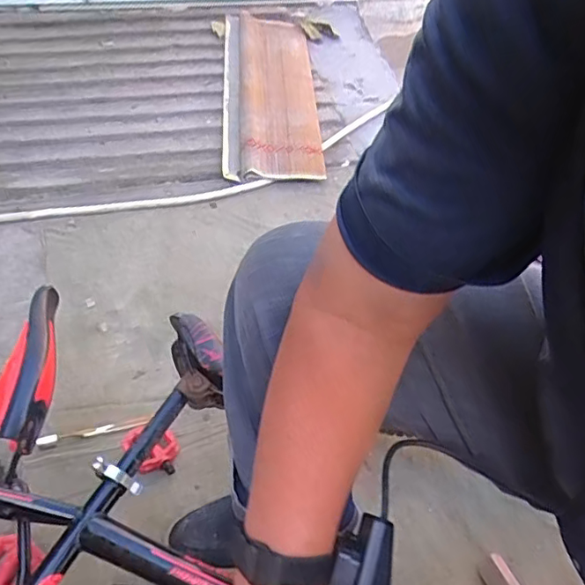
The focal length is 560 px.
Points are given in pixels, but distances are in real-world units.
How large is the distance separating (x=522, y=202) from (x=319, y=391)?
168 mm

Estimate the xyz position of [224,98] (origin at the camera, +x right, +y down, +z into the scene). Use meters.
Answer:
(-0.190, -0.542, 1.566)

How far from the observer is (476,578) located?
718mm

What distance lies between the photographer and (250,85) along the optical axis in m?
1.593

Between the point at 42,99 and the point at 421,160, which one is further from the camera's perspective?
the point at 42,99

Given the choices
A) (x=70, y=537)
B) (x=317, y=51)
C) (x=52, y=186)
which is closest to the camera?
(x=70, y=537)

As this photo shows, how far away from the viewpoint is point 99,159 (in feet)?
5.023

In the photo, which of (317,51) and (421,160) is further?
(317,51)

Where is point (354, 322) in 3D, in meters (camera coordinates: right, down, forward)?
(0.038, 0.018, 0.340)

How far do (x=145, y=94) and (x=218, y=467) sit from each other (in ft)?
3.672

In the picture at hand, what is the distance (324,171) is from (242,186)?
230mm

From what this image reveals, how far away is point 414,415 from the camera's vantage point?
1.489 feet

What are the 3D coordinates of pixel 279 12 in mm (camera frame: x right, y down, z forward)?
(-39, -858, 1721)

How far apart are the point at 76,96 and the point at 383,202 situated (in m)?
1.530

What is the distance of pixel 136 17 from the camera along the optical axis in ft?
5.272

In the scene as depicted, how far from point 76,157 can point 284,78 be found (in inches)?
24.68

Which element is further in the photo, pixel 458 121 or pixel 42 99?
pixel 42 99

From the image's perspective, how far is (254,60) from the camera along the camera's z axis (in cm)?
161.8

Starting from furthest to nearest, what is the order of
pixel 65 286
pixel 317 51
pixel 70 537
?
1. pixel 317 51
2. pixel 65 286
3. pixel 70 537

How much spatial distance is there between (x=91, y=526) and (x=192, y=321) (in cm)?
26.2

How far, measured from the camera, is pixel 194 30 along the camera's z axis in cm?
160.5

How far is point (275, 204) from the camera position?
4.808 feet

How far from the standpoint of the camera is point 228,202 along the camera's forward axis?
1.468m
